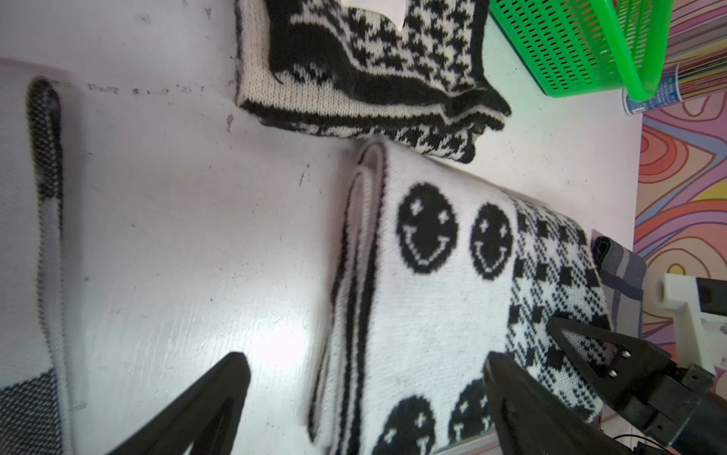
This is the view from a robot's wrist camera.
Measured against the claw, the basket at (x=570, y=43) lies right.
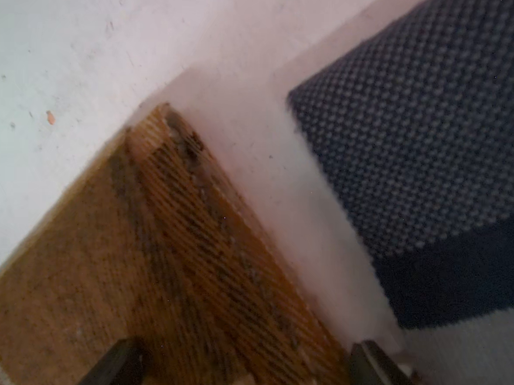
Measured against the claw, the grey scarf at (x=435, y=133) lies right.
